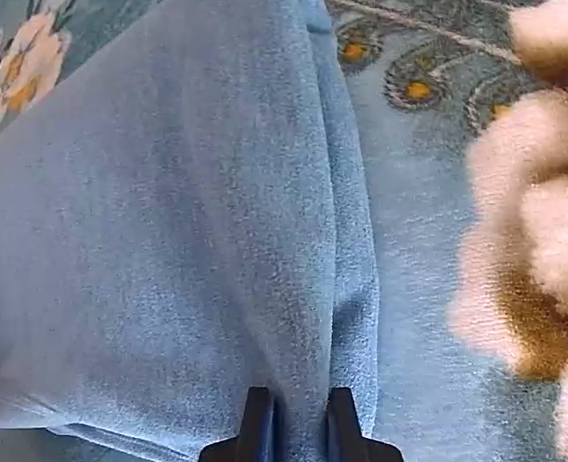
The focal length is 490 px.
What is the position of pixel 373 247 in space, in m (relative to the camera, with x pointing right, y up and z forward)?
(0.027, -0.005, 0.146)

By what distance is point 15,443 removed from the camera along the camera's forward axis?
25.1 centimetres

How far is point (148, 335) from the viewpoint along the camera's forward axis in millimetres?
151

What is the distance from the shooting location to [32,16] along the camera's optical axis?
0.330 m

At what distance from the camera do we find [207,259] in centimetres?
14.4

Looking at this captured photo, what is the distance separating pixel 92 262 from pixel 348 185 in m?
0.093

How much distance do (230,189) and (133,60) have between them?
7.1 centimetres

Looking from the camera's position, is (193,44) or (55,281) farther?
(55,281)

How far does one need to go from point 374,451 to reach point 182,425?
7.1 centimetres

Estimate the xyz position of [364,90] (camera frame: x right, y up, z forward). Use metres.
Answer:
(0.027, 0.048, 0.162)

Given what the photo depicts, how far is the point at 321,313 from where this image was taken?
4.94 inches

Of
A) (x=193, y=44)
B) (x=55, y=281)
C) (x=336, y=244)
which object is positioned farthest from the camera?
(x=55, y=281)

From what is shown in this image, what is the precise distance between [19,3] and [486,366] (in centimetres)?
43.9

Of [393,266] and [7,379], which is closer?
[393,266]

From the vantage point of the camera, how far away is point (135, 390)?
150 millimetres

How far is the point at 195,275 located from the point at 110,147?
61mm

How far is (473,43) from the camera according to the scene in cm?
14.4

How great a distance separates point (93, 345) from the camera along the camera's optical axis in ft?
0.529

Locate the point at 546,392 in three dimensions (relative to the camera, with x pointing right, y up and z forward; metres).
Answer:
(0.075, -0.045, 0.119)

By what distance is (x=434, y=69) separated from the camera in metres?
0.150

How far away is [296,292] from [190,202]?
0.046 m

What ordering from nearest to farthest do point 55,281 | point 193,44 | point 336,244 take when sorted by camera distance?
1. point 336,244
2. point 193,44
3. point 55,281
